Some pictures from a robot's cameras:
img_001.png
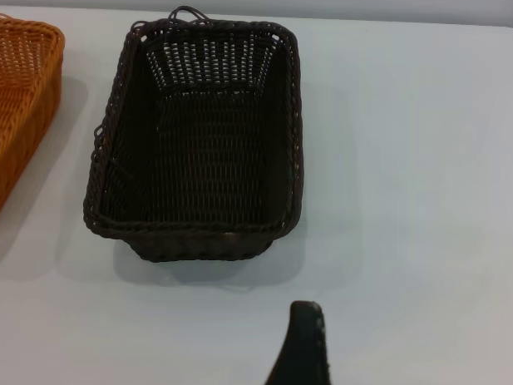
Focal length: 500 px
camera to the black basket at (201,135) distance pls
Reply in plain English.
The camera is separated from the black basket at (201,135) by 60.6 cm.

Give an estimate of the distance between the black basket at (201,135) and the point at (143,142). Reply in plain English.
The distance from the black basket at (201,135) to the point at (143,142) is 7.4 cm.

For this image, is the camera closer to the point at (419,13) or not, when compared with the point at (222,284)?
nope

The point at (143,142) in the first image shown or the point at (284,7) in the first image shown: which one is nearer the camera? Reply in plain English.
When the point at (143,142) in the first image shown and the point at (284,7) in the first image shown are compared by distance to the camera, the closer is the point at (143,142) in the first image shown.

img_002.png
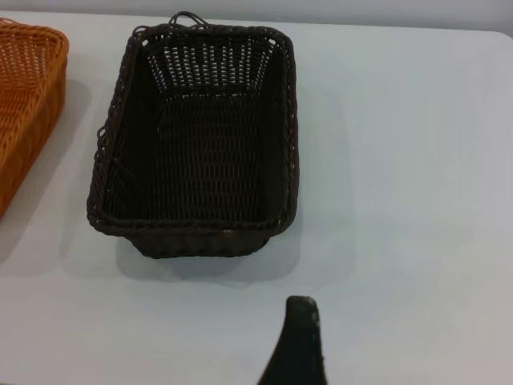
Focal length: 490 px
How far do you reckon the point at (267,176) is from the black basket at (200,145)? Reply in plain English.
The 3D distance between the point at (267,176) and the black basket at (200,145) comes to 10.3 cm.

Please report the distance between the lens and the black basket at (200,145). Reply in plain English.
From where the picture was taken, the black basket at (200,145) is about 59.9 cm away.

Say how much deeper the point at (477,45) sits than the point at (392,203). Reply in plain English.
The front-to-back separation from the point at (392,203) back to the point at (477,45) is 14.2 cm.

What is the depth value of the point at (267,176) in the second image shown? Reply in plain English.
The point at (267,176) in the second image shown appears at a camera distance of 54.8 cm.

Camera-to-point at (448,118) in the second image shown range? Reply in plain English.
Measured from the camera, the point at (448,118) in the second image shown is 62.3 cm away.

